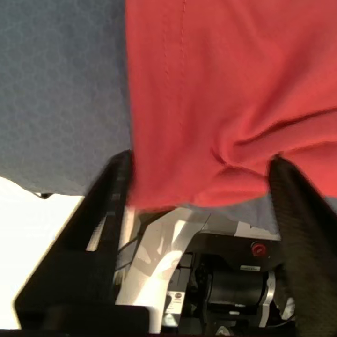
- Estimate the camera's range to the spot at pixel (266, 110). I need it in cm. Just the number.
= 14.6
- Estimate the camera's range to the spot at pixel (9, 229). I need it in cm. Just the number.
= 74.8
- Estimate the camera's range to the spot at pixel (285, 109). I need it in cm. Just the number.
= 14.4
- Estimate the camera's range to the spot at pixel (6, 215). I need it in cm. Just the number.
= 73.2
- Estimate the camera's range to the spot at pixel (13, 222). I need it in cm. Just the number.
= 74.2
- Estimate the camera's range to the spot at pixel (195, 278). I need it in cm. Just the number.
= 62.7
